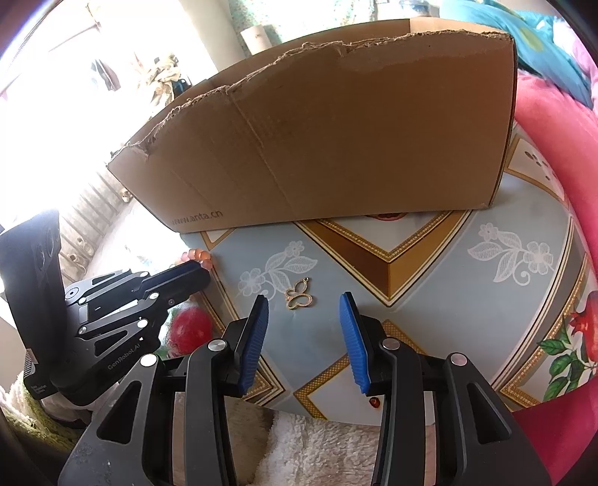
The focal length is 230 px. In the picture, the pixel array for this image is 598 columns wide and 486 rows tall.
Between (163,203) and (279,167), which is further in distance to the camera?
(163,203)

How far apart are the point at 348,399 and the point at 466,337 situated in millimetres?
69

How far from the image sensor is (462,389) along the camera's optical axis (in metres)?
0.049

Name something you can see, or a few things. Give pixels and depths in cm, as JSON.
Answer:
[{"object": "cardboard box", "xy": [336, 141], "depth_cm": 10.7}, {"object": "gold butterfly pendant", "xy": [299, 297], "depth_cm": 14.2}, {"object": "table", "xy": [429, 310], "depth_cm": 10.8}]

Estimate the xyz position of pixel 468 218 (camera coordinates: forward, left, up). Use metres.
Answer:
(0.125, -0.109, 0.019)

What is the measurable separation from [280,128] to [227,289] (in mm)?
119

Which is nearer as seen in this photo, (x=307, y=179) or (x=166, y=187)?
(x=307, y=179)

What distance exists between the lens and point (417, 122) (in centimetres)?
8.7

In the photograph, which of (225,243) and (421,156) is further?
(225,243)

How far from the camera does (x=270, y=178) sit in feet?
0.450

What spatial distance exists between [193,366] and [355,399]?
3.19 inches

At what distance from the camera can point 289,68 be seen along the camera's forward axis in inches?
2.97

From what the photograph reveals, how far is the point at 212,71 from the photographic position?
4.317 feet

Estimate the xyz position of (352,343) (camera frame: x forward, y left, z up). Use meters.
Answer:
(0.089, -0.019, -0.040)

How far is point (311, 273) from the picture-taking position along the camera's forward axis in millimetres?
148

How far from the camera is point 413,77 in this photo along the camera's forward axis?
6.8 cm

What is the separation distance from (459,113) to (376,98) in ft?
0.133

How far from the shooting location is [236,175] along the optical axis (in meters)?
0.138
